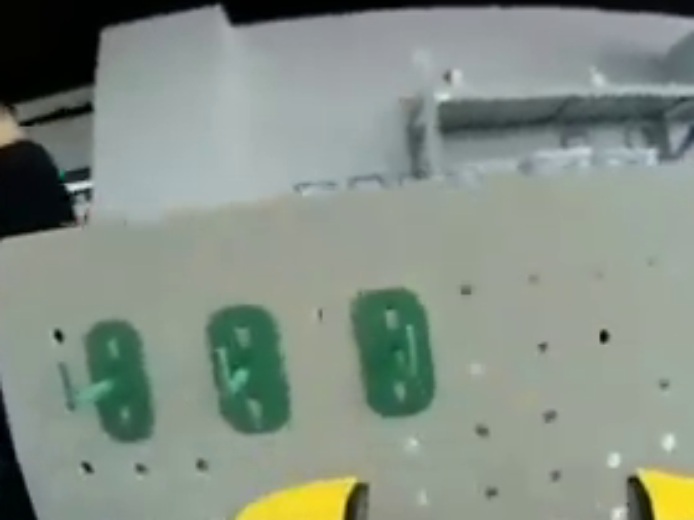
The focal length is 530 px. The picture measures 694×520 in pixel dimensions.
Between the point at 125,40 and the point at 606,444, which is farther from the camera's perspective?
the point at 125,40

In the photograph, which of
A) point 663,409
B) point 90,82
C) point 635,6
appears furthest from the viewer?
point 90,82

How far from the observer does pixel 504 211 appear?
0.180 meters

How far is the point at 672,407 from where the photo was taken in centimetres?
17.7

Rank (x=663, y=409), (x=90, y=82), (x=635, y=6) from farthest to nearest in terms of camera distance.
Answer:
(x=90, y=82) → (x=635, y=6) → (x=663, y=409)

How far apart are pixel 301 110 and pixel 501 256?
263.9 cm

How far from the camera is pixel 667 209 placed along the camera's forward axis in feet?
0.588

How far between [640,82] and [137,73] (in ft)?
9.340

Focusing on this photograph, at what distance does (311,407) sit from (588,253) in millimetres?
115

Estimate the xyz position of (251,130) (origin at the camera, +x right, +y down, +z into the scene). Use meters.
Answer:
(-0.522, -0.664, 2.692)

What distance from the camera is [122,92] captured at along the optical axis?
2.541 m

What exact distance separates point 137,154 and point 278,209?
2.609m

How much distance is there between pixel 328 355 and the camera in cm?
17.9

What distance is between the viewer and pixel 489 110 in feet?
7.461

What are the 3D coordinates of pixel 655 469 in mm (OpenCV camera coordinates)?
(120, 89, 176)

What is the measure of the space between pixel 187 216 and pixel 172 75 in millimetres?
2682

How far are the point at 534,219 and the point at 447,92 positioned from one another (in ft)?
6.721

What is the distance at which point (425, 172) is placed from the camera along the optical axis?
260.9cm

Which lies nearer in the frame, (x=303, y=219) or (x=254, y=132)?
(x=303, y=219)

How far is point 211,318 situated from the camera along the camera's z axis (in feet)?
0.591

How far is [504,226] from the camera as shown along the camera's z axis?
180mm

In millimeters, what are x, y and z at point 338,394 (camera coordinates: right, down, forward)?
(-4, 46, 179)

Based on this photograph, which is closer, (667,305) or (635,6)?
(667,305)
